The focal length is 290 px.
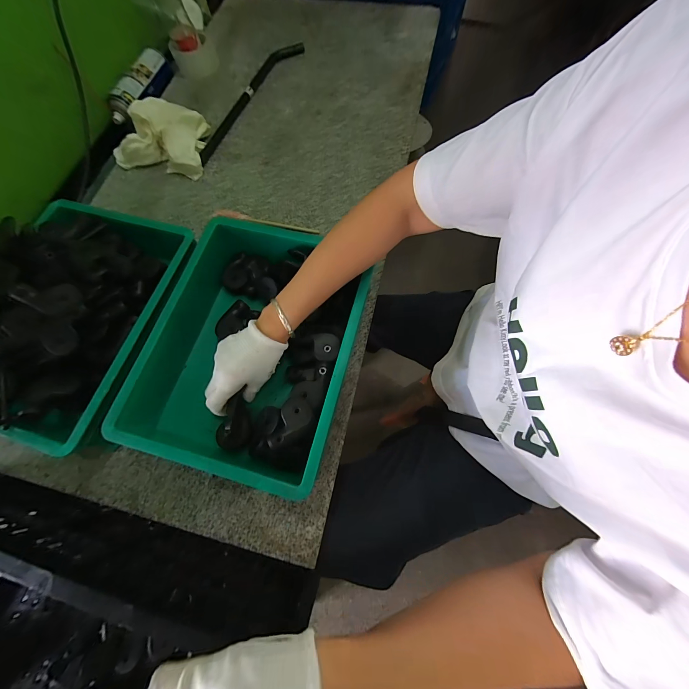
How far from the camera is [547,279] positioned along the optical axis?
25.2cm

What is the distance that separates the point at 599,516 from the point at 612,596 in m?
0.050

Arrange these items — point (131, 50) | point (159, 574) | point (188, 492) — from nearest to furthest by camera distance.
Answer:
point (159, 574) → point (188, 492) → point (131, 50)

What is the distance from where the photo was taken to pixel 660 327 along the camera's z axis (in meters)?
0.185

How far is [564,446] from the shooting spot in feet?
0.790

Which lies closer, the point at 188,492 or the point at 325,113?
the point at 188,492

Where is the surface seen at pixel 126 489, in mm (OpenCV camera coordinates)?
(-296, 197, 394)

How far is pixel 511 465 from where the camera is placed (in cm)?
39.7

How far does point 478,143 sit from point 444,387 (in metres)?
0.337

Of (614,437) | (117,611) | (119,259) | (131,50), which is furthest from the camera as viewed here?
(131,50)

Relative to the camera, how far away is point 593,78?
0.637 feet

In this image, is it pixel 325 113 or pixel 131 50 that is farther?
pixel 131 50

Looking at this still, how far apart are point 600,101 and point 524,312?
0.509 ft

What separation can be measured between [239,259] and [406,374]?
2.877 ft

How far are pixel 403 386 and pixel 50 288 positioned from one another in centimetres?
103.9

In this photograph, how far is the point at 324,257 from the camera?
34.8 centimetres

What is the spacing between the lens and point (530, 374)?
267 millimetres

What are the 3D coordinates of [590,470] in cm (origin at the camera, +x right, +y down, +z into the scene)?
(18.7, 9.6, 22.1)

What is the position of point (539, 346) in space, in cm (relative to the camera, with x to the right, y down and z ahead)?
(18.0, 0.2, 26.8)

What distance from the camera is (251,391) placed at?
398 millimetres

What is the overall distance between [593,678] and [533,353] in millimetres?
247

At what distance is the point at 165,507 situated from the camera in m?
0.386

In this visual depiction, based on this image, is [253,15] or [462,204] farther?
[253,15]
